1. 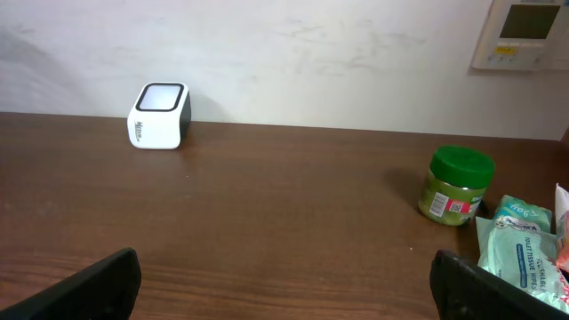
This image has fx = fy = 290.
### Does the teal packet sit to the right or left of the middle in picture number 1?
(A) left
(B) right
B

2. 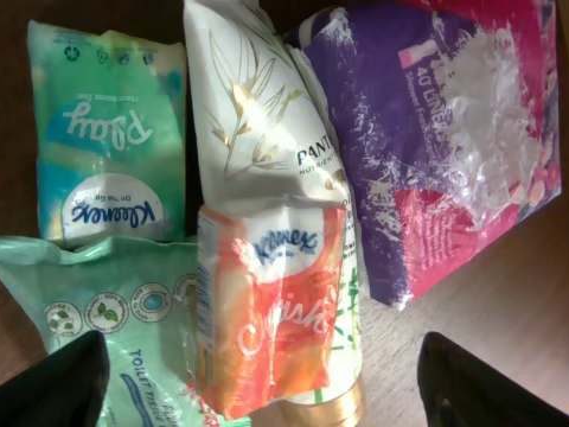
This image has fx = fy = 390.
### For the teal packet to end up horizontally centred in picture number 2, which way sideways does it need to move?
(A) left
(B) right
B

